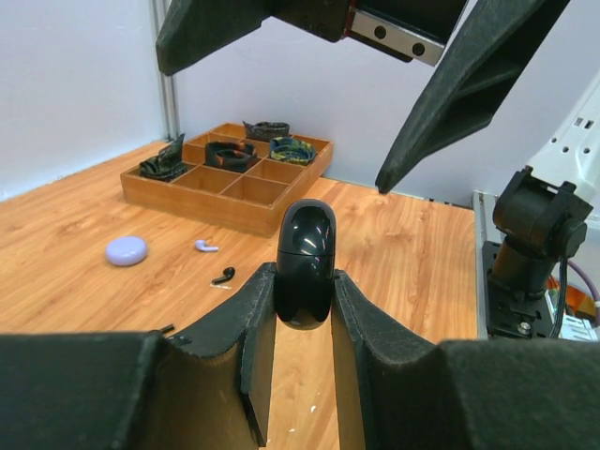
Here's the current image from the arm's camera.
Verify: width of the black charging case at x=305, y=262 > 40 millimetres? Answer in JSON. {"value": false}
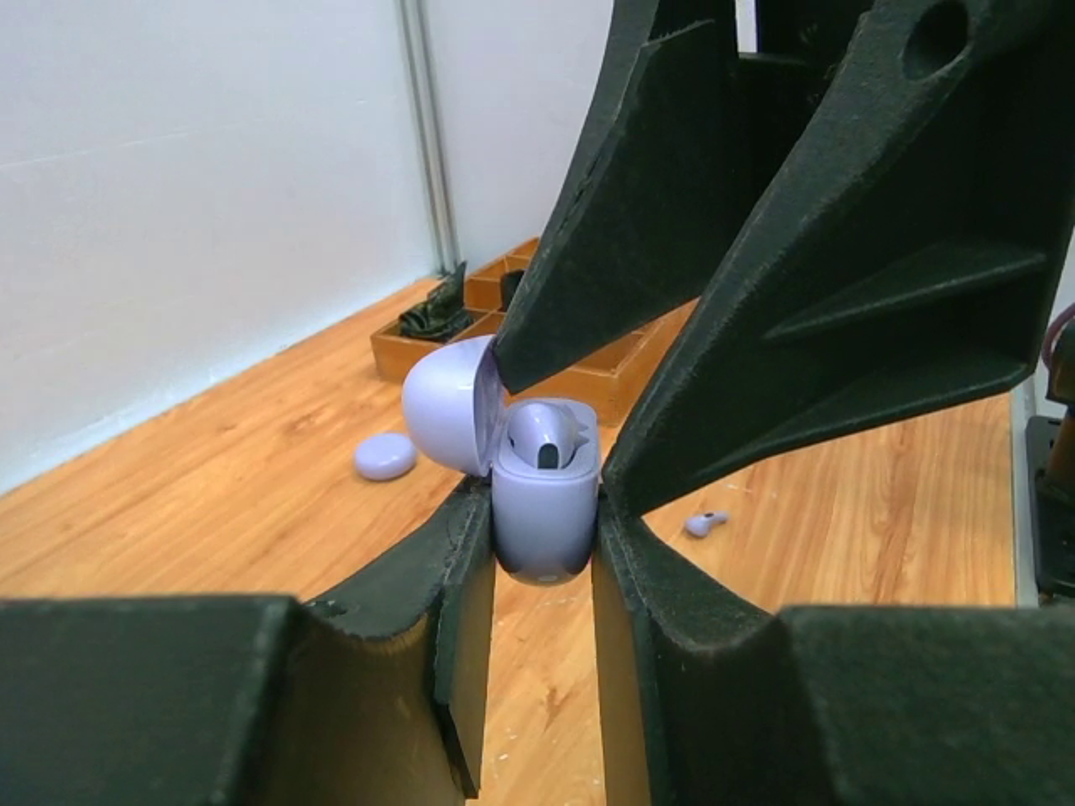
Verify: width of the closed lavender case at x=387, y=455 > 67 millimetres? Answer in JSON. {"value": false}
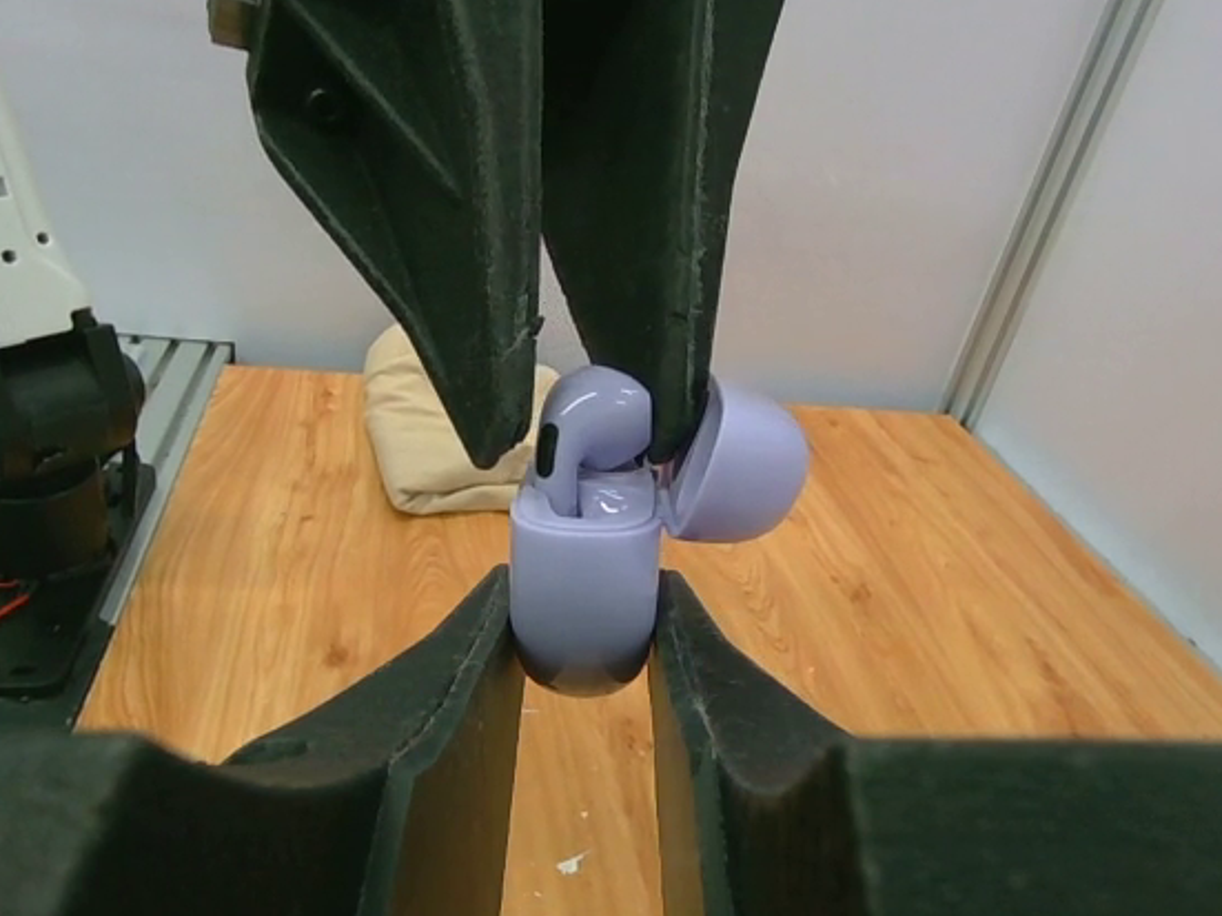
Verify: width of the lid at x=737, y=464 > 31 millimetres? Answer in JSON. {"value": false}
